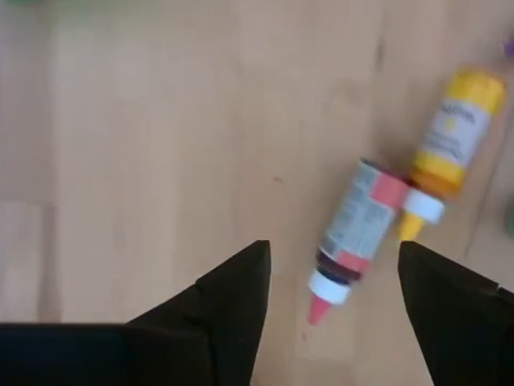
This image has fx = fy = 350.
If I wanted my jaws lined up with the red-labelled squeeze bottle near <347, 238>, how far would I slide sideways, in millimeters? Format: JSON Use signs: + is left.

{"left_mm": -19}

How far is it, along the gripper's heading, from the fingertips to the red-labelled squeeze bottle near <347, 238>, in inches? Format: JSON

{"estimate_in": 4.1}

